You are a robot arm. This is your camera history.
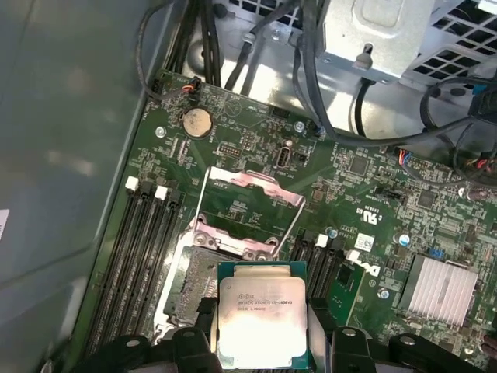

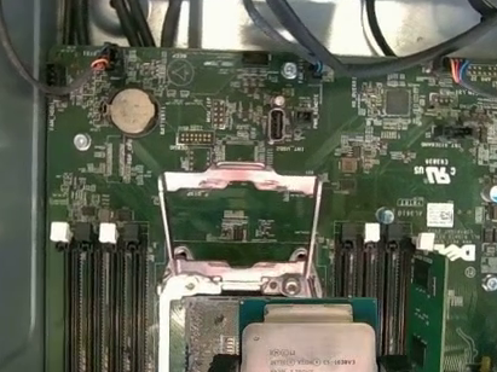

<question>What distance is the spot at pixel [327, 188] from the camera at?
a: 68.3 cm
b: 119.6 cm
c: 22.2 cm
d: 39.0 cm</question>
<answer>c</answer>
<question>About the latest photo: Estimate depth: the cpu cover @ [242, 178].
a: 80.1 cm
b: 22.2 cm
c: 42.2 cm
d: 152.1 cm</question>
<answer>b</answer>
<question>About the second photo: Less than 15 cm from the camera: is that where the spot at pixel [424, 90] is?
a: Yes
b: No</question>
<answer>b</answer>
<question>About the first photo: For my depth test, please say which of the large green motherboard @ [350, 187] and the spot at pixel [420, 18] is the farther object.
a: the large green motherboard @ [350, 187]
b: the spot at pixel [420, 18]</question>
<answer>a</answer>
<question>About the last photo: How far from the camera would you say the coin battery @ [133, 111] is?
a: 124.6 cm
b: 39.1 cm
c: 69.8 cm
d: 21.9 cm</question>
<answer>d</answer>
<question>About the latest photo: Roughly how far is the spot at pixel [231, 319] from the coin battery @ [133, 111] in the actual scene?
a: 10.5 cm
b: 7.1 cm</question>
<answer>a</answer>
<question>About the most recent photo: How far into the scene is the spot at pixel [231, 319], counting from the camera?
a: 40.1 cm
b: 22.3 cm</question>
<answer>b</answer>
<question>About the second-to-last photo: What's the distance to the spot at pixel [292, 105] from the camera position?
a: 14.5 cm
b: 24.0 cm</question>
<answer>b</answer>
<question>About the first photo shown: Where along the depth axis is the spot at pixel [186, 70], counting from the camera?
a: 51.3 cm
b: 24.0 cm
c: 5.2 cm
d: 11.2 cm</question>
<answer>b</answer>
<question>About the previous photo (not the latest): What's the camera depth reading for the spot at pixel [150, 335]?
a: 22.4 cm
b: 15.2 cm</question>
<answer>a</answer>
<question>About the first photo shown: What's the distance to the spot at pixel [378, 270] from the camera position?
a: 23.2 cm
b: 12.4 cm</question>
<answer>a</answer>
